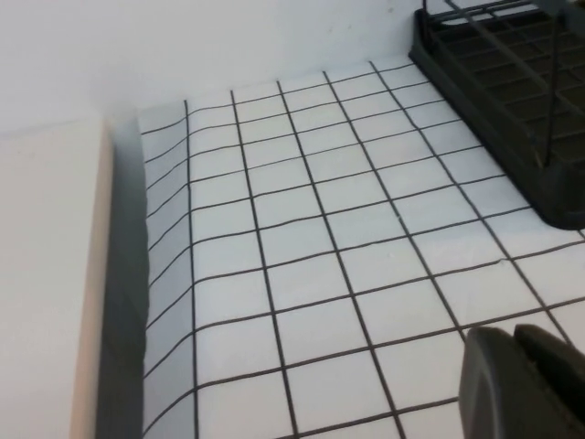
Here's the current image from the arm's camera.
For my depth test, please say which of the point at (417,367) and the counter at (311,248) is the farther object.
A. the point at (417,367)
B. the counter at (311,248)
=> B
Based on this photo, what's the distance between the counter at (311,248) and the point at (248,117)?
A. 44.3 centimetres
B. 21.0 centimetres
=> B
how far between the point at (303,218) and the point at (361,308)
A. 10.1 centimetres
B. 35.8 centimetres
C. 19.0 centimetres
=> A
